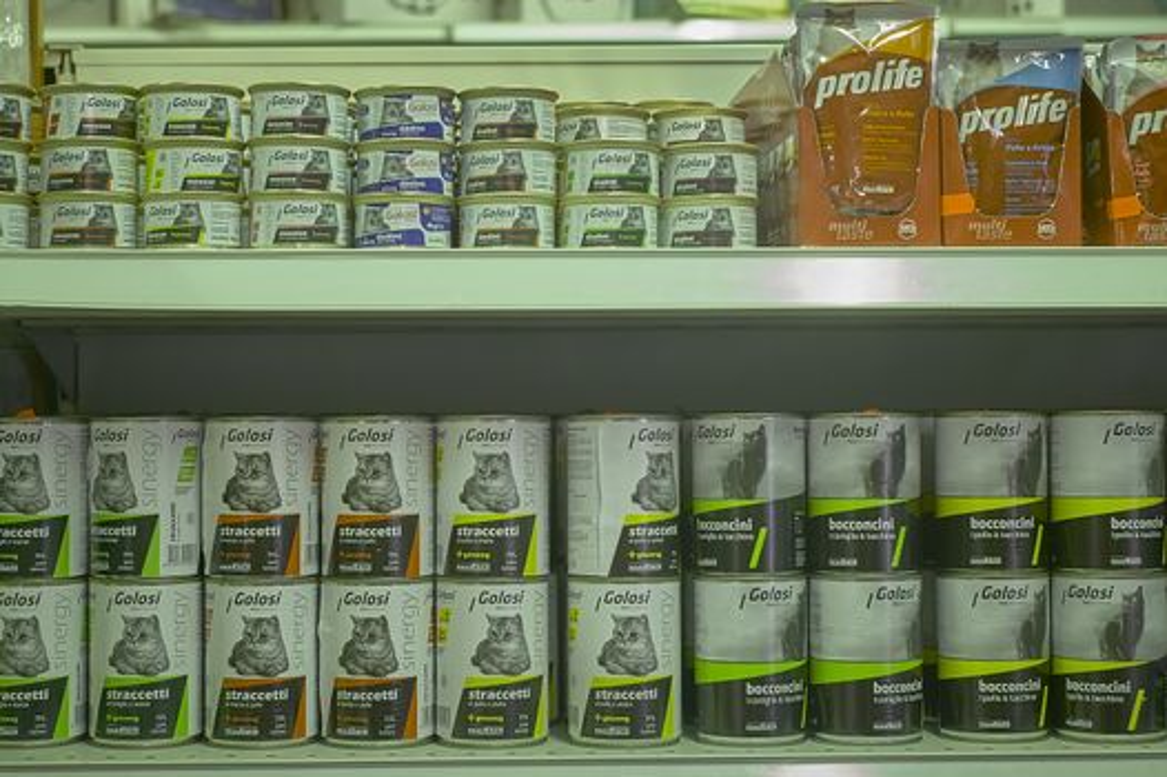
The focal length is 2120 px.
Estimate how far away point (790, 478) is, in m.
1.41
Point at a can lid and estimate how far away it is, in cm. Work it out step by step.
Location: (194, 87)
Edges: (143, 87), (242, 92)
Size in pixels = sqrt((242 - 143)^2 + (92 - 87)^2) = 99 px
Actual size: about 6.7 cm
Distance = focal length * actual size / size in pixels = 2120 * 6.7 / 99 = 143.5 cm
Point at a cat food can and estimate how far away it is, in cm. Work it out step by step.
Location: (624, 660)
Edges: (624, 580), (624, 744)
Size in pixels = 744 - 580 = 164 px
Actual size: about 10.8 cm
Distance = focal length * actual size / size in pixels = 2120 * 10.8 / 164 = 139.6 cm
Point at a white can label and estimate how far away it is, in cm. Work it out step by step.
Location: (376, 662)
Edges: (373, 582), (380, 742)
Size in pixels = sqrt((380 - 373)^2 + (742 - 582)^2) = 160 px
Actual size: about 10.5 cm
Distance = focal length * actual size / size in pixels = 2120 * 10.5 / 160 = 139.1 cm
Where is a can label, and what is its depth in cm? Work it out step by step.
Location: (751, 658)
Edges: (751, 582), (751, 738)
Size in pixels = 738 - 582 = 156 px
Actual size: about 10.2 cm
Distance = focal length * actual size / size in pixels = 2120 * 10.2 / 156 = 138.6 cm
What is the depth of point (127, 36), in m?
1.69
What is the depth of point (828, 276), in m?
1.35
